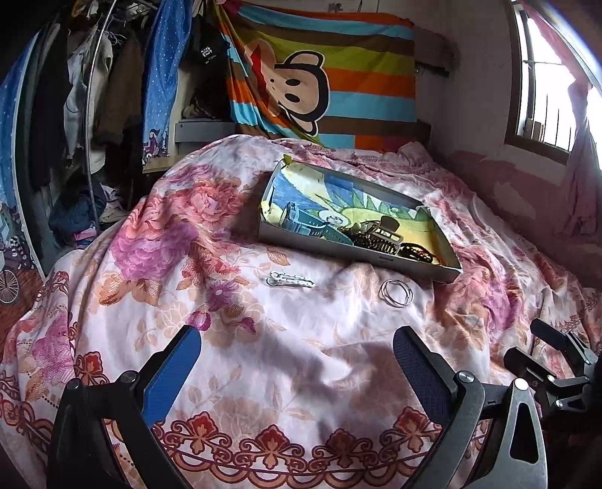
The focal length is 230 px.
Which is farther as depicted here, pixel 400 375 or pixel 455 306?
pixel 455 306

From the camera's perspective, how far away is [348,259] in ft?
1.057

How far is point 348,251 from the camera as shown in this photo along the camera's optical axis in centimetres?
31.0

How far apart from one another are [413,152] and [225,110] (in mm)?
1302

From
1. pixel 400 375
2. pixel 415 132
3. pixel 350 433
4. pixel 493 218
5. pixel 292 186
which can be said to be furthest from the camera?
pixel 415 132

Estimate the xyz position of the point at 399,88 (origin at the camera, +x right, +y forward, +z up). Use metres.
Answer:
(0.796, 1.299, 1.349)

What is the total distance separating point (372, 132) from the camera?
1.499 metres

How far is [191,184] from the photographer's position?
0.402 metres

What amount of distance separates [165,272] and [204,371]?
11.6cm

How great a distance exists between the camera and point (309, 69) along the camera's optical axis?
3.934ft

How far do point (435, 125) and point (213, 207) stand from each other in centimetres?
211.4

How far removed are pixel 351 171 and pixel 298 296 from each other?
0.805m

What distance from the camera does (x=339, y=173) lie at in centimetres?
48.6

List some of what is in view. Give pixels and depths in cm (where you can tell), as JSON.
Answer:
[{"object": "shallow grey tray", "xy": [331, 254], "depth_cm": 31.7}, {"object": "blue watch", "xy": [307, 224]}, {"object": "clothes rack", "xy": [88, 95]}, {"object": "white hair clip", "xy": [290, 280], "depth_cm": 26.6}, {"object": "window", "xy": [546, 75]}]

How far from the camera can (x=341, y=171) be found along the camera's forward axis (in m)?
0.915

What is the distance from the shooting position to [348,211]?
432 millimetres

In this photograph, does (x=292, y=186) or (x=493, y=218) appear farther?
(x=493, y=218)

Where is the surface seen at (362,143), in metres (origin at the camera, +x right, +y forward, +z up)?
(0.496, 1.542, 0.897)
